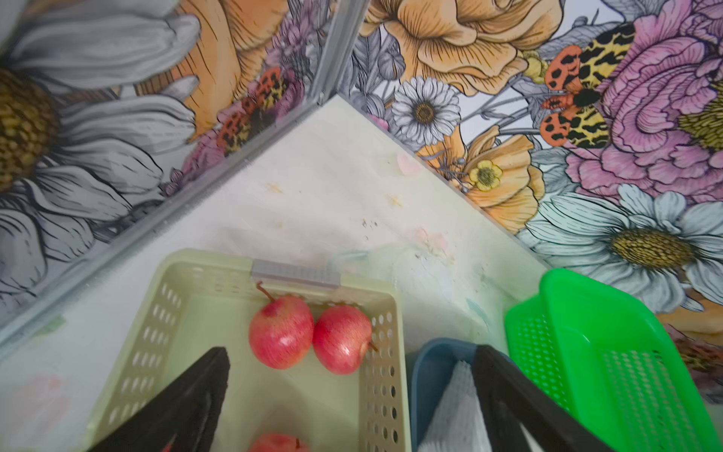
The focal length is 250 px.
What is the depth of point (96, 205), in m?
0.235
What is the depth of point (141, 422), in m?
0.062
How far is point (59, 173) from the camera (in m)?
0.191
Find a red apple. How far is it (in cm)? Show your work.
Pixel: (282, 325)
Opposite edges: (250, 322), (313, 333)
Span in pixels = √((313 - 250)² + (333 - 322)²) = 64 px
True span ≈ 5.9 cm
Distance = focal length × true span / span in pixels = 250 × 5.9 / 64 = 23.0 cm
